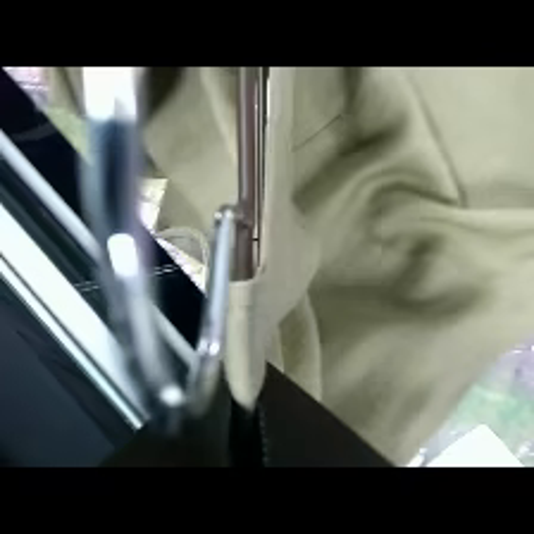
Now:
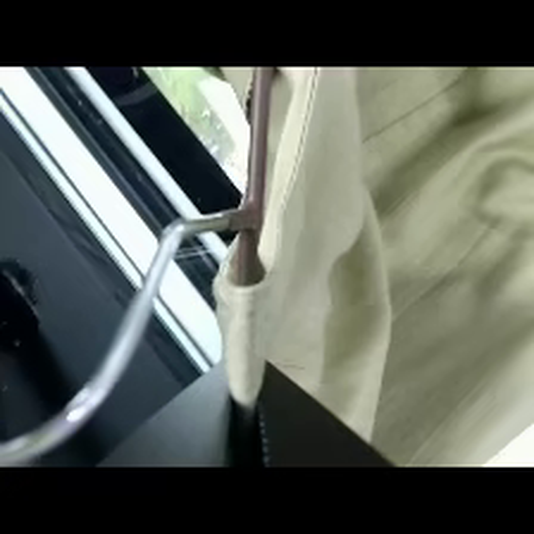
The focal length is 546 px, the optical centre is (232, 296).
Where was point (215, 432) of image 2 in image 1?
on the gripper
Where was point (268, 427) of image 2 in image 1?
on the gripper
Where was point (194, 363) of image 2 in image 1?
[108, 397]
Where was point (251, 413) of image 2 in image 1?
on the gripper
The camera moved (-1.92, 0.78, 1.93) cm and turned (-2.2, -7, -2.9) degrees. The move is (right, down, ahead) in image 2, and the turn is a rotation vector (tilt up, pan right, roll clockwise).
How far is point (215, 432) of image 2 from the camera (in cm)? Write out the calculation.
Match in image 1: it moves with the camera, so can't triangulate
Depth by eye ≈ 11.3 cm
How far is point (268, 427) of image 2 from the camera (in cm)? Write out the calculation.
Match in image 1: it moves with the camera, so can't triangulate
Depth by eye ≈ 11.5 cm
